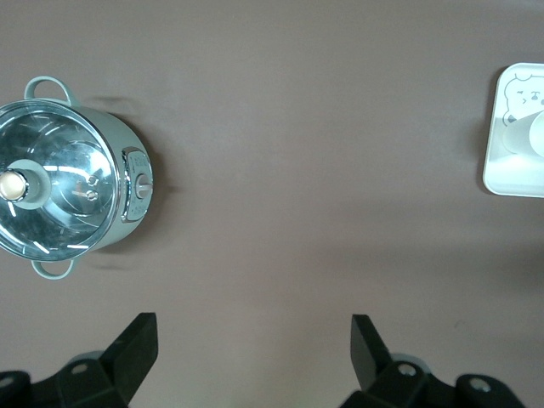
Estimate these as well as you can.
Operator: Determine whether the surface at (489, 19) or the surface at (151, 390) is closer to the camera.
A: the surface at (151, 390)
B: the surface at (489, 19)
Robot: B: the surface at (489, 19)
Operator: Work out how far the surface at (161, 341) is from the camera's viewpoint.
A: 309.3 cm
B: 65.5 cm
C: 142.3 cm
Robot: B: 65.5 cm
Operator: How far into the scene is the surface at (48, 46), counting from the camera?
A: 411.6 cm
B: 58.8 cm
C: 112.5 cm
D: 215.2 cm
Robot: B: 58.8 cm
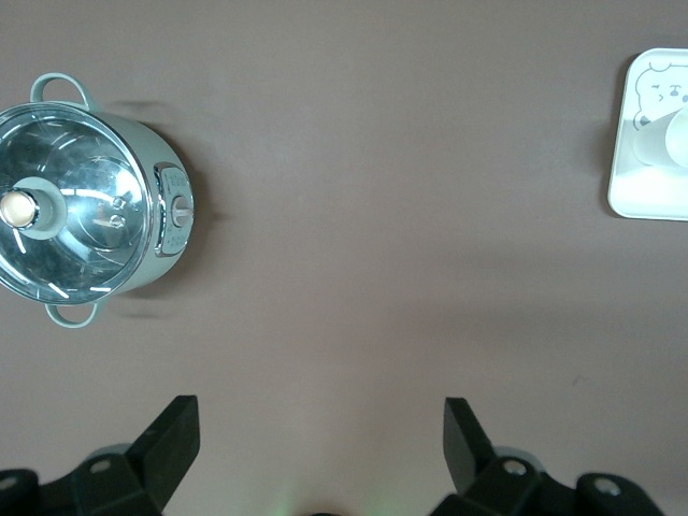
Operator: Work out how far the surface at (151, 146) is from the camera's viewpoint.
A: 99.8 cm
B: 52.6 cm
Robot: B: 52.6 cm
Operator: How far into the scene is the surface at (360, 91), counting from the camera?
A: 36.9 cm
B: 57.8 cm
Robot: B: 57.8 cm
